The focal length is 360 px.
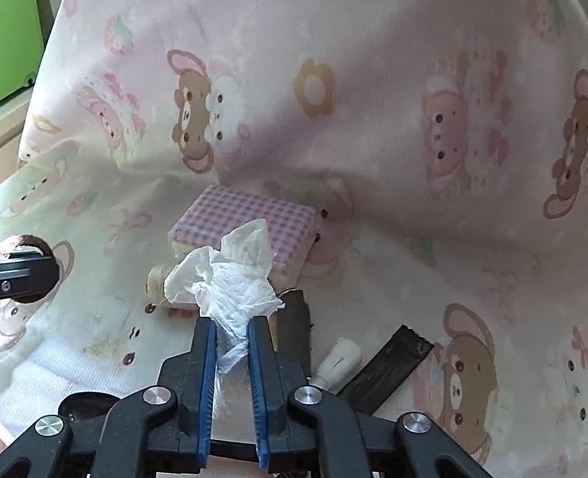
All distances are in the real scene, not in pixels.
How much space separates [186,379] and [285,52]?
0.567 feet

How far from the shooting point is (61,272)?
0.200 m

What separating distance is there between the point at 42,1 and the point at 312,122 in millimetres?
608

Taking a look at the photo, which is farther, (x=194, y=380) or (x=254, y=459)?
(x=254, y=459)

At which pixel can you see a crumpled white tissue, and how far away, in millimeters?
(228, 276), 134 millimeters

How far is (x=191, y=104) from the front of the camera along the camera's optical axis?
22.6 centimetres

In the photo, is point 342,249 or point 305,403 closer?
point 305,403

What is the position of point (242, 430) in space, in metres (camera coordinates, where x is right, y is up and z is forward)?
(-0.020, -0.087, 0.143)

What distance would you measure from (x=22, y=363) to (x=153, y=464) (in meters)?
0.155

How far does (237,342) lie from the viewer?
0.388 feet

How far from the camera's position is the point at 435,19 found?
0.468ft

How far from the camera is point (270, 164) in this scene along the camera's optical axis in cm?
23.5

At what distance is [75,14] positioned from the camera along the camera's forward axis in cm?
18.7

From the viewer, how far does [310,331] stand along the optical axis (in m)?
0.182

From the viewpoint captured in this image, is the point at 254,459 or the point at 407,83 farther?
the point at 407,83

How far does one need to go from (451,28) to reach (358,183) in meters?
0.112

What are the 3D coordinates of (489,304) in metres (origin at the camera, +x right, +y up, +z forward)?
(0.124, -0.040, 0.195)

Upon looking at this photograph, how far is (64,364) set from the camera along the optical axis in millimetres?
154
